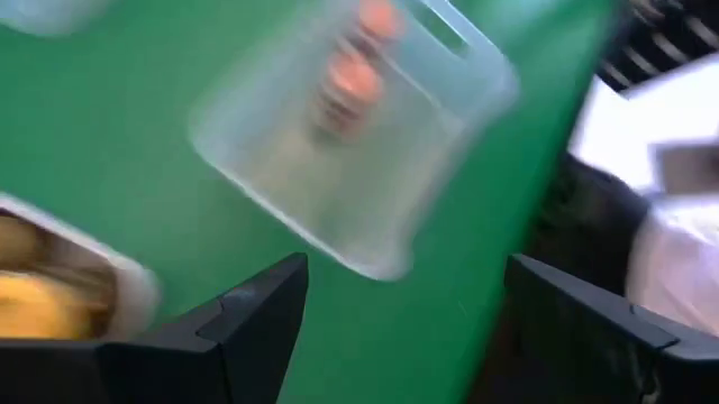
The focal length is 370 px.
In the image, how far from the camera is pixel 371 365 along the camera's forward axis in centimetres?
29.1

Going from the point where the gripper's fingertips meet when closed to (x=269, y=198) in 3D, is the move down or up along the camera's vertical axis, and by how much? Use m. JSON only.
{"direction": "up", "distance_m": 0.025}

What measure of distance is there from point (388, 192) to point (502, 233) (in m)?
0.126

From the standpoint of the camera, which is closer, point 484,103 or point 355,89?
point 355,89

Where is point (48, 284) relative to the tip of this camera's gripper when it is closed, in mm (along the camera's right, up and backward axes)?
(-141, -14, -40)

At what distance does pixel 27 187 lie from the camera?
0.230 metres

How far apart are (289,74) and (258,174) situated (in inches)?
3.43

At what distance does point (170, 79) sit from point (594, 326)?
295mm

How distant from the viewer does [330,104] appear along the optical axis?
27.0 cm

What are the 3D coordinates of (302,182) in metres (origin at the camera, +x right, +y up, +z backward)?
(-0.048, 0.019, -0.288)

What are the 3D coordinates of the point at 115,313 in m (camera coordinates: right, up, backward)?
(-0.134, -0.058, -0.195)

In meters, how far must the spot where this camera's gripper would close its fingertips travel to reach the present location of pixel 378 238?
0.192

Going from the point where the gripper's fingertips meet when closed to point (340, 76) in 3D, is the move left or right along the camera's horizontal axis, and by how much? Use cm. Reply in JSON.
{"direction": "left", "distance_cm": 2.5}

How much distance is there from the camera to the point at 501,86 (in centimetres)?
36.0

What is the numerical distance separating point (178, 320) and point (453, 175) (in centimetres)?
30.1

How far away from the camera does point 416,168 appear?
323 millimetres

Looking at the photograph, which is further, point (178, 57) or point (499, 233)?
point (499, 233)

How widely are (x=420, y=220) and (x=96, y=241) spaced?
0.242 meters

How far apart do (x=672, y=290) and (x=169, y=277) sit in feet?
1.526

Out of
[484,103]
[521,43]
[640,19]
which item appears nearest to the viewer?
[484,103]

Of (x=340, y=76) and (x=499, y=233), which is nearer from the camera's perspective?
(x=340, y=76)

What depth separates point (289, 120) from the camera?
291 mm

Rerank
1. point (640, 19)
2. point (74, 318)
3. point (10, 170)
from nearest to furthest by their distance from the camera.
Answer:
point (74, 318)
point (10, 170)
point (640, 19)

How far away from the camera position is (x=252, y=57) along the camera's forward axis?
0.287 metres

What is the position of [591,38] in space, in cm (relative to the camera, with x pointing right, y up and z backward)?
(27.0, 19.7, -42.5)

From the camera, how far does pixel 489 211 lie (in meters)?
0.347

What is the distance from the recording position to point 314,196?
0.951 ft
